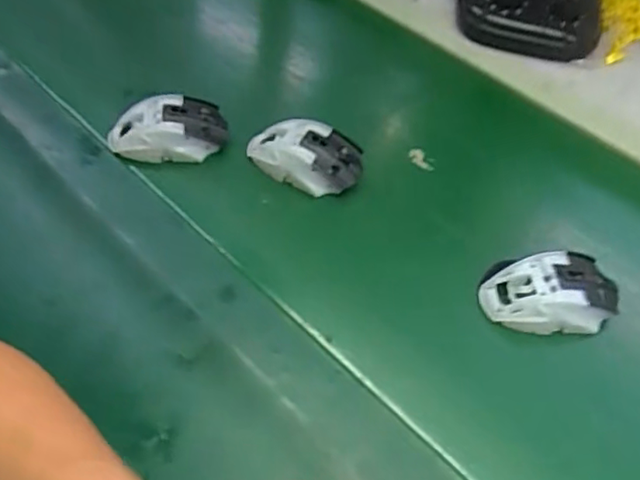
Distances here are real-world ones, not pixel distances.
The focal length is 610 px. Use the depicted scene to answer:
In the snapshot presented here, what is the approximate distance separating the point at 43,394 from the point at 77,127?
13.69 inches

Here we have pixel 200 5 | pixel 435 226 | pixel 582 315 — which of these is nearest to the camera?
pixel 582 315

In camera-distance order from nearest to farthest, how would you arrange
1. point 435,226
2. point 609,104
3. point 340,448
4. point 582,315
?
point 340,448 < point 582,315 < point 435,226 < point 609,104

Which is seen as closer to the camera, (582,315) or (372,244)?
(582,315)

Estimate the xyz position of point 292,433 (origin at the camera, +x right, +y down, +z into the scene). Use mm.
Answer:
(-20, 145, 455)

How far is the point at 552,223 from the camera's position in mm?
555

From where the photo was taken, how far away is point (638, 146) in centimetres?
63.0

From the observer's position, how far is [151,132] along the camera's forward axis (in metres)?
0.575

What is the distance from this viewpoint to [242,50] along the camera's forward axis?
2.833 ft

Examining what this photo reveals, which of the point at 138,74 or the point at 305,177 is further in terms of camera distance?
the point at 138,74

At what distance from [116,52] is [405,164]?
1.863ft

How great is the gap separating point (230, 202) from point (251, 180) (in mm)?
31

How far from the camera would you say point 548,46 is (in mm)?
722

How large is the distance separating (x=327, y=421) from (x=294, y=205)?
0.215 m

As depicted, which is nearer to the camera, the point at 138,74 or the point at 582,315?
the point at 582,315

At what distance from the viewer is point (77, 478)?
27.1 cm

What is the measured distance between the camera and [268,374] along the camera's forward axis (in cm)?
47.5

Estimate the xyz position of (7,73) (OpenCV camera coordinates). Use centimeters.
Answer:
(-33.2, -17.7, 64.6)

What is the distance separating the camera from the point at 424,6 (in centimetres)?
74.2

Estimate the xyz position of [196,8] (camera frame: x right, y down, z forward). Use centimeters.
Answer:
(-18.6, -35.1, 91.9)

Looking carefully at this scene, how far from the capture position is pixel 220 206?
59.3cm

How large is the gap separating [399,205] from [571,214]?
160mm

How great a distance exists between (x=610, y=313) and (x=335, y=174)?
0.891 feet
